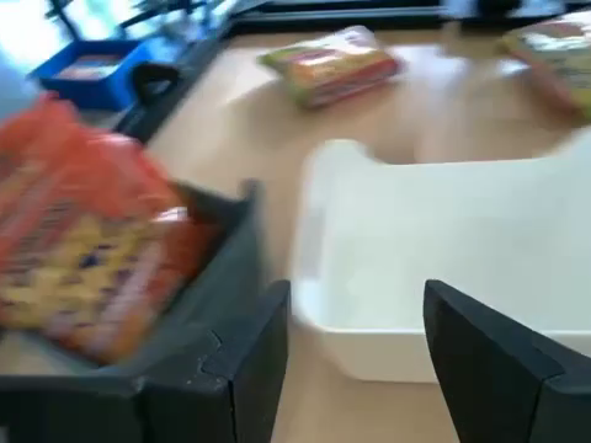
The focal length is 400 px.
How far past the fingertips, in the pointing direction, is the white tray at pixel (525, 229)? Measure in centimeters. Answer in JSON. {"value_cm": 17.3}
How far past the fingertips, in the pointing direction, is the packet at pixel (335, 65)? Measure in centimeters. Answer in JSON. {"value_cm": 36.1}
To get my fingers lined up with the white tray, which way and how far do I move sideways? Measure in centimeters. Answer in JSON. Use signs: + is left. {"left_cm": -13.9}
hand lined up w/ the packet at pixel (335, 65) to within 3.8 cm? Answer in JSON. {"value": false}
